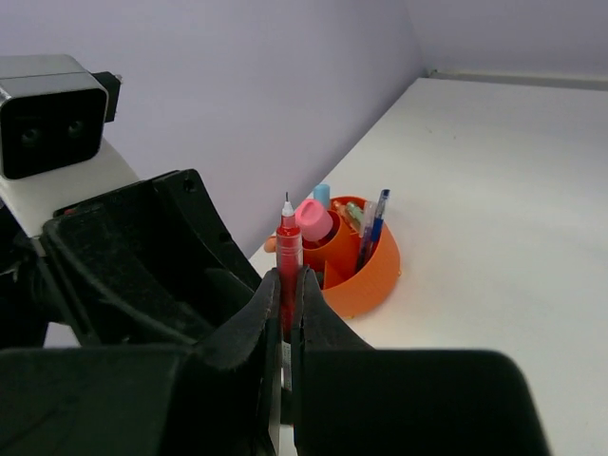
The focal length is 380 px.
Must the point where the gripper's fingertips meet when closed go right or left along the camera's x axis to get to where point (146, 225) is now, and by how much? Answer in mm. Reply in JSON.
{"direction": "left", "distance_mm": 69}

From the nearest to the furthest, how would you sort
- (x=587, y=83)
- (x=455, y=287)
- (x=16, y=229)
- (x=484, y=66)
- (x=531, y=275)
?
1. (x=16, y=229)
2. (x=531, y=275)
3. (x=455, y=287)
4. (x=587, y=83)
5. (x=484, y=66)

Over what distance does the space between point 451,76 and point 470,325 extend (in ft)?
1.77

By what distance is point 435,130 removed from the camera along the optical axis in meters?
0.65

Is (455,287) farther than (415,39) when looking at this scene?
No

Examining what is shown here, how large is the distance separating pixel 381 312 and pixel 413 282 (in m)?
0.06

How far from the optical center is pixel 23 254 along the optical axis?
20.2 centimetres

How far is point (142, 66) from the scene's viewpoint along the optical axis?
20.02 inches

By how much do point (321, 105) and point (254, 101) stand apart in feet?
0.45

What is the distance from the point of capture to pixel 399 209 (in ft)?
1.91

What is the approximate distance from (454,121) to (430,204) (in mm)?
185

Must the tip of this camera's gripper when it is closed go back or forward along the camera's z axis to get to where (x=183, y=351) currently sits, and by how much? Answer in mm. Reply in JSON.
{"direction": "back", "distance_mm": 114}

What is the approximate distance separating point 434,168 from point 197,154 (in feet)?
1.24

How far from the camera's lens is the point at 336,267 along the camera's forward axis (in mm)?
468

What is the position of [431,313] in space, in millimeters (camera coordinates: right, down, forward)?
(152, 100, 452)

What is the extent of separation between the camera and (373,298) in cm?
46.9

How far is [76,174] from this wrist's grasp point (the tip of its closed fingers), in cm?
11.1

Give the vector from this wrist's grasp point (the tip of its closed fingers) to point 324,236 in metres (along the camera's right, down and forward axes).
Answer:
(0.027, -0.013, 0.303)

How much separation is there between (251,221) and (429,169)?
1.062 feet

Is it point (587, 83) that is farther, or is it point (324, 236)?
point (587, 83)

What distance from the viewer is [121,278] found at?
14.6 centimetres

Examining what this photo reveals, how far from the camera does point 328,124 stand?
714 mm

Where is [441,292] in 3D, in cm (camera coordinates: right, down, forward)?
(16.7, 7.6, 46.3)

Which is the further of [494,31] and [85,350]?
[494,31]

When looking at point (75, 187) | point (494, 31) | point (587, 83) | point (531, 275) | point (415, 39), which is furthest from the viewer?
point (415, 39)

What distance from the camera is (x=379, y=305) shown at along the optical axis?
49.7cm

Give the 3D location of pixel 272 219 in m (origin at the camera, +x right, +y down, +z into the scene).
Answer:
(-0.064, -0.021, 0.718)
